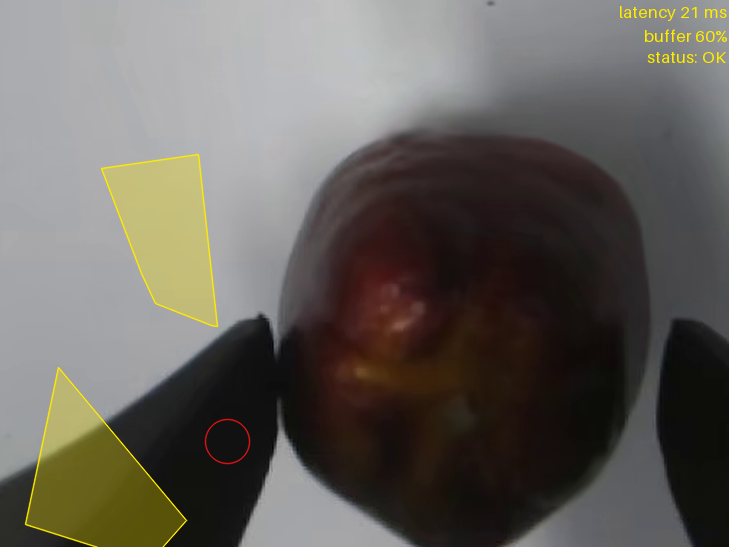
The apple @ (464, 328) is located 0.03 m from the end effector's fingertips.
